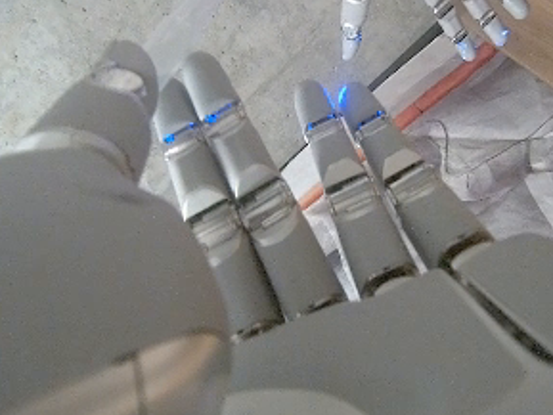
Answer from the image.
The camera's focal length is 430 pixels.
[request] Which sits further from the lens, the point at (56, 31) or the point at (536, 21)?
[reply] the point at (56, 31)
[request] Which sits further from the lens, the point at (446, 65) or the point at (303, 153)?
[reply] the point at (303, 153)
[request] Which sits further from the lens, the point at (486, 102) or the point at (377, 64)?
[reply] the point at (377, 64)
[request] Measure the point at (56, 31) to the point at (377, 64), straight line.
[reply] 62cm
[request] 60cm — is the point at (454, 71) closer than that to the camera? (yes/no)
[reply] no
